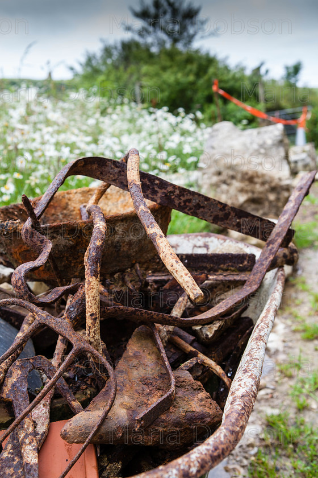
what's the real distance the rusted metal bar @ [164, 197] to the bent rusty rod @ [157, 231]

238 mm.

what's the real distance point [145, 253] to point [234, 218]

209 mm.

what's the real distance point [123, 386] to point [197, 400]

107 mm.

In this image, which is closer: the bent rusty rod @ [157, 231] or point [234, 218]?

The bent rusty rod @ [157, 231].

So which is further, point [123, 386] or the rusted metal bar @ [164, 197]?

The rusted metal bar @ [164, 197].

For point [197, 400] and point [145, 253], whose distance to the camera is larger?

Point [145, 253].

